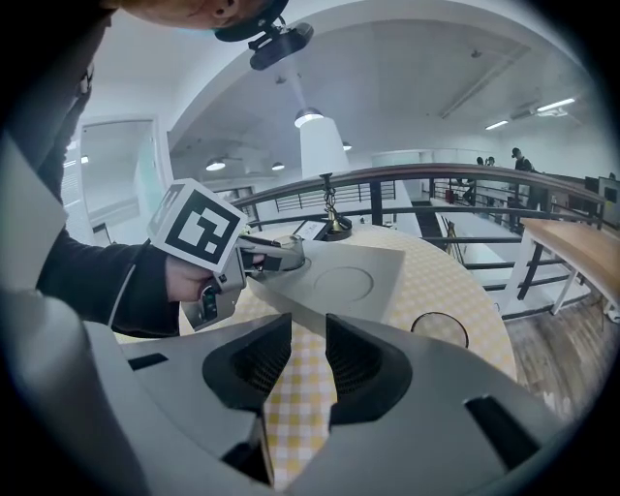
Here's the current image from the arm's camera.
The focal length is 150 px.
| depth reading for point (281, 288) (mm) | 203 |
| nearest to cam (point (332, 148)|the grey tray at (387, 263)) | grey tray at (387, 263) |
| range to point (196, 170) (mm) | 3391 |
